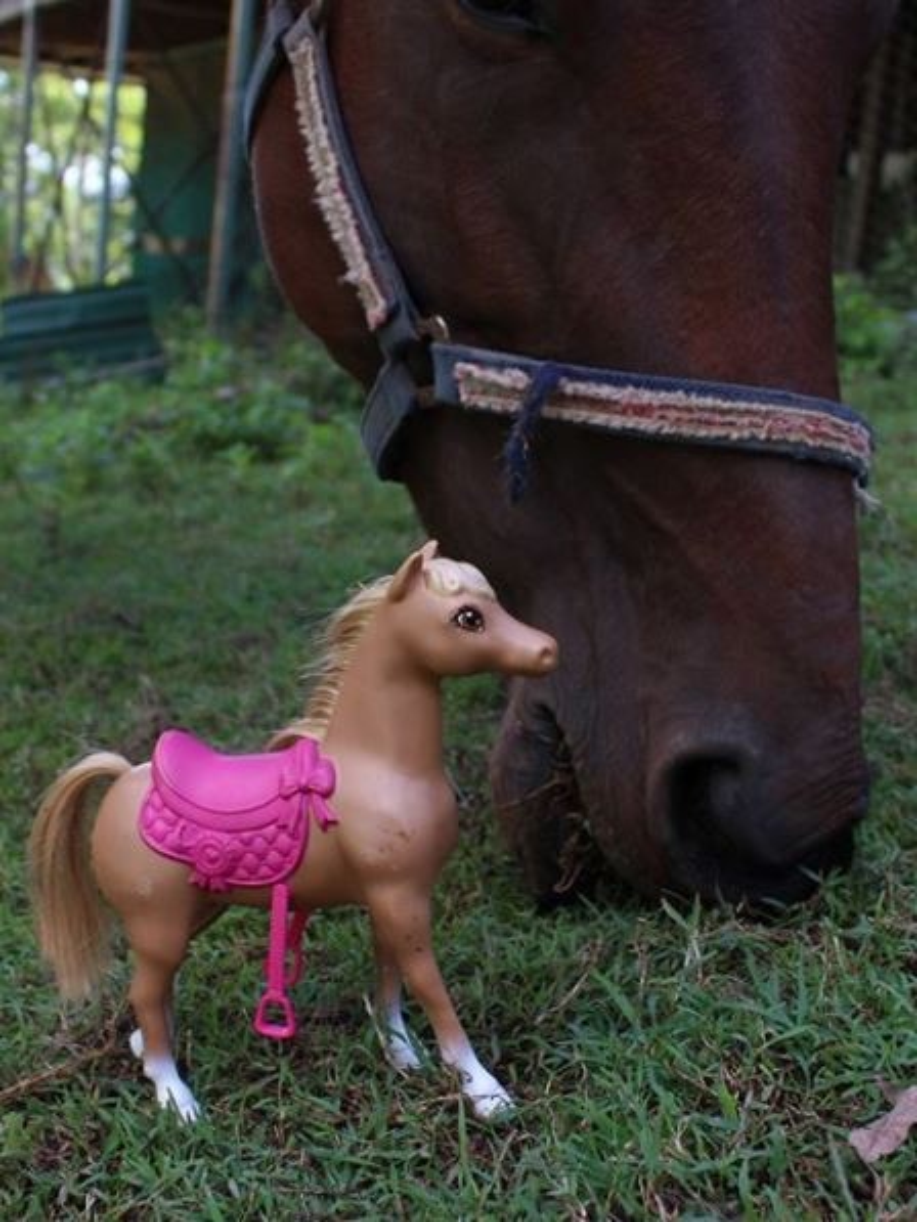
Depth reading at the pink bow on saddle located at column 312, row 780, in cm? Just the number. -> 77.5
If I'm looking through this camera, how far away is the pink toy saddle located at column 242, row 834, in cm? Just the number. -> 77.5
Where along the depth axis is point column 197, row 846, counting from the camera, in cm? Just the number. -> 77.2
